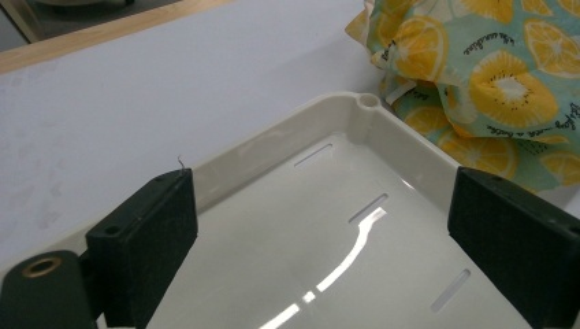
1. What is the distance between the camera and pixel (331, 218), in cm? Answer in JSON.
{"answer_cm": 18.7}
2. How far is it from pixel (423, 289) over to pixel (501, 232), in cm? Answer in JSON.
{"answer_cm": 10.3}
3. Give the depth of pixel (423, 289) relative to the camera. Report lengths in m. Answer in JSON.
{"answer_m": 0.162}
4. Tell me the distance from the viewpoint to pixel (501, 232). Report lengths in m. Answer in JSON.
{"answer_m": 0.075}
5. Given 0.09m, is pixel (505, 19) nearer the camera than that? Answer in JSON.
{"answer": false}
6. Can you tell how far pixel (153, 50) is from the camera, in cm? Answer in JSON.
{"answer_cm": 29.7}
